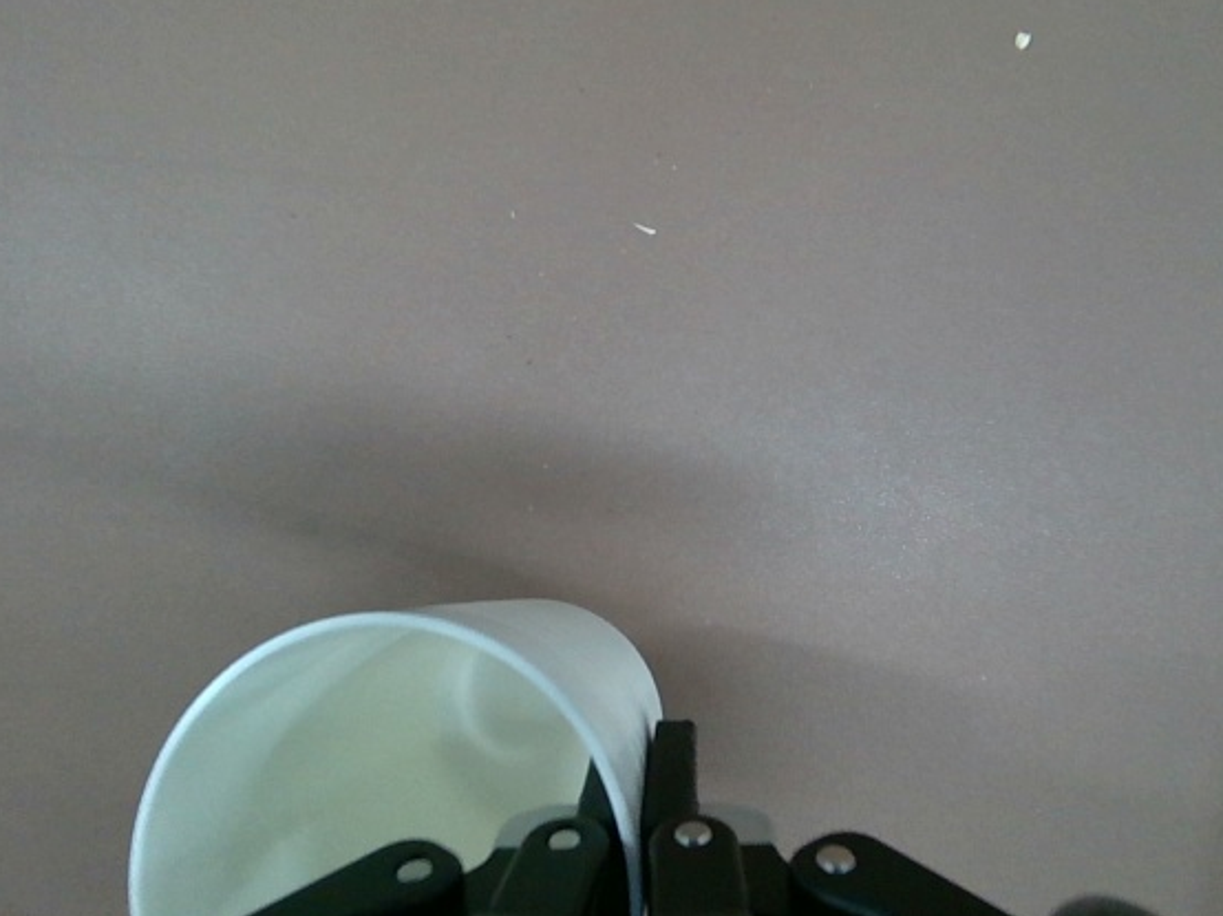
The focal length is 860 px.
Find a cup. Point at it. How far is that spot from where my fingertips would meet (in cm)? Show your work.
Where the fingertips would meet: pixel (647, 764), depth ~ 16.4 cm
Cup: pixel (367, 731), depth ~ 17.4 cm
Ahead = object depth - fingertip depth = 17.4 - 16.4 = 1.0 cm
Right of the fingertips ~ -5.8 cm
Down from the fingertips ~ -0.3 cm
Distance = sqrt(ahead**2 + right**2 + down**2) = sqrt(1.0**2 + (-5.8)**2 + (-0.3)**2) = 5.9 cm
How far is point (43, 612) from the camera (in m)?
0.235
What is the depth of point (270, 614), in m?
0.235
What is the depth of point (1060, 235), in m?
0.240
